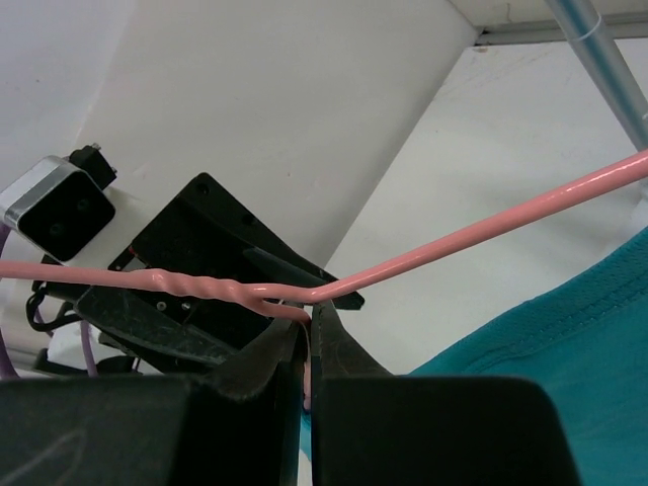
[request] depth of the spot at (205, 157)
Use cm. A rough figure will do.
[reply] Somewhere near 79 centimetres.
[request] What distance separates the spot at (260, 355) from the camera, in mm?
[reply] Maybe 86 millimetres.
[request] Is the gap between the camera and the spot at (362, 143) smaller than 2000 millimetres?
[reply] yes
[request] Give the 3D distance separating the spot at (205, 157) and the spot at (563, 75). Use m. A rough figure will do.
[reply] Around 0.63 metres.
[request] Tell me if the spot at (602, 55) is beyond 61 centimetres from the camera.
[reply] no
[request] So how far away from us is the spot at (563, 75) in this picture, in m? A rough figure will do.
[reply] Somewhere near 0.60 metres.
